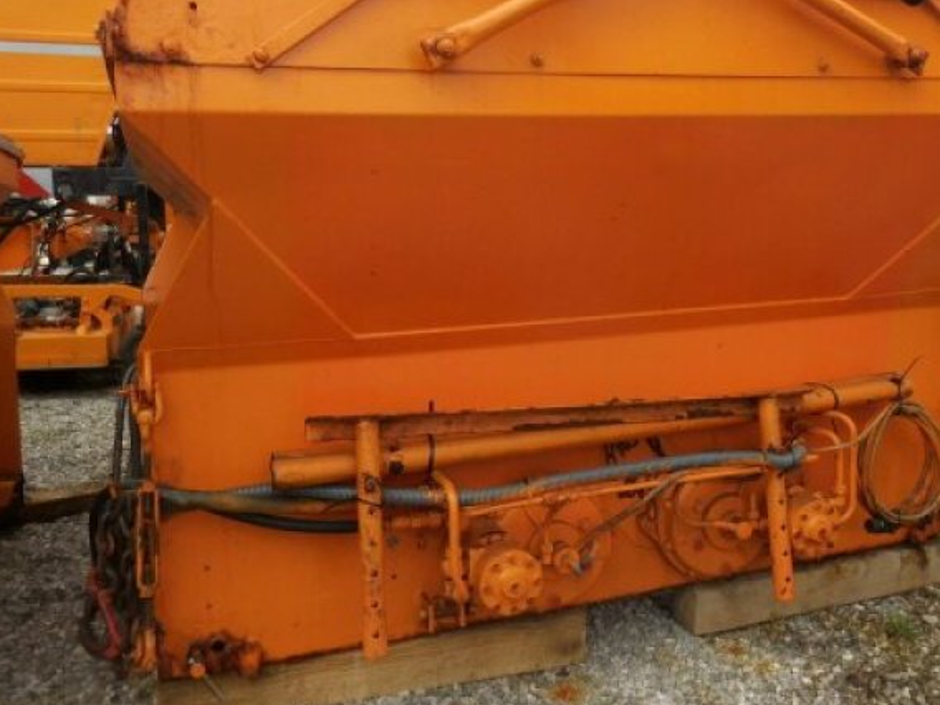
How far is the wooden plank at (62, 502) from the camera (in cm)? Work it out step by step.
Edges: (20, 507), (96, 499)
True size ≈ 32.4 cm
Size in pixels = √((96 − 20)² + (507 − 499)²) = 76 px
Focal length ≈ 910 px
Depth = focal length × true size ÷ size in pixels = 910 × 32.4 ÷ 76 = 387.9 cm
